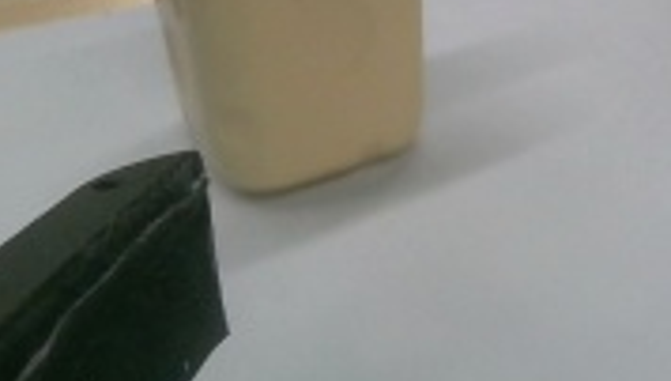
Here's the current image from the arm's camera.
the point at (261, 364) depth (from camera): 25.4 cm.
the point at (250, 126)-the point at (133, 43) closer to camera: The point at (250, 126).
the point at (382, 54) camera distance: 29.0 cm.
